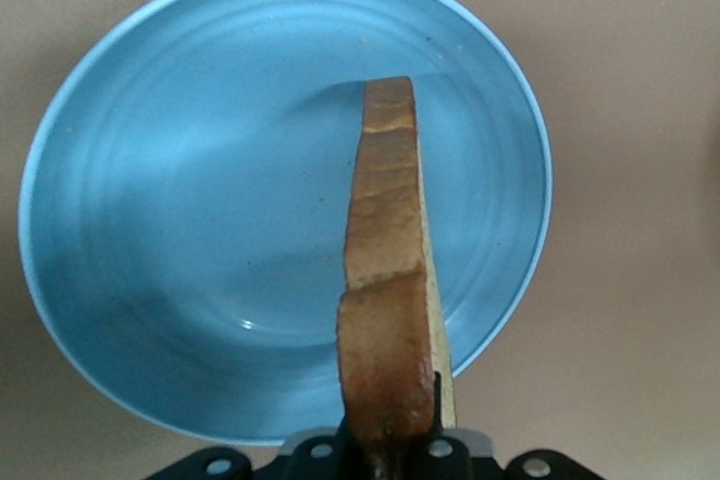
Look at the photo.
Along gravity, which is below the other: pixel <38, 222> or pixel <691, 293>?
pixel <691, 293>
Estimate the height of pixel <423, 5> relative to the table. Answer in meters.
0.018 metres
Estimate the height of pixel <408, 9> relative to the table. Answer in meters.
0.015 metres
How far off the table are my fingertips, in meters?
0.107 metres
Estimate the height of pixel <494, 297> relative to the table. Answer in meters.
0.021 metres
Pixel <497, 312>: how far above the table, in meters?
0.024 metres
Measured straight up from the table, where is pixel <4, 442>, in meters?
0.000 metres
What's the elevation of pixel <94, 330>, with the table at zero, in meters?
0.022 metres
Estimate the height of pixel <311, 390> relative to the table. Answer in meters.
0.016 metres
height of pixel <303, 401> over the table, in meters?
0.018 metres
